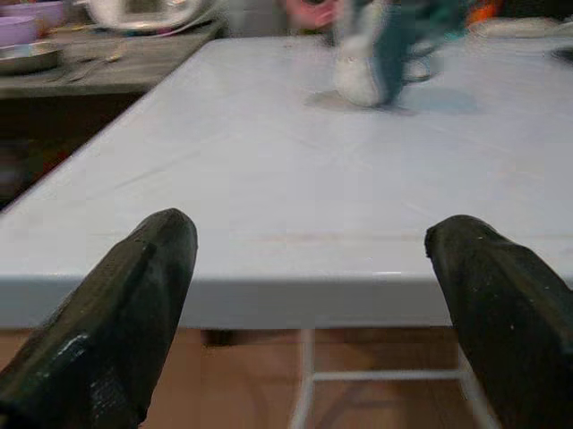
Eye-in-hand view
[request] In the actual world, the surface at (258, 303) is how far from the surface at (149, 35)?
[reply] 0.866 meters.
[request] For this image, determine the depth of the surface at (462, 164).
[reply] 0.279 meters.
[request] Camera-to-surface at (235, 49) range?
[reply] 0.726 meters.
[request] What is the distance between the camera and the surface at (296, 29)?
[reply] 0.806 meters.
[request] From the camera, how far is the surface at (258, 303)?
[reply] 0.202 meters.
